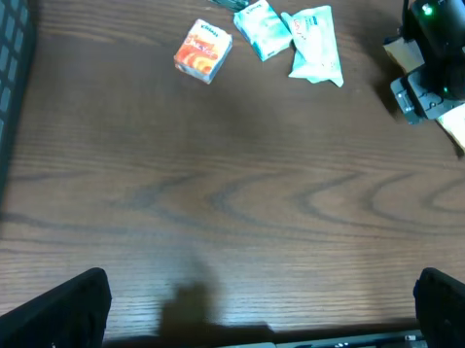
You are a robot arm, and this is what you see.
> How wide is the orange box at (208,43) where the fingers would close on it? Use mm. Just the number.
54
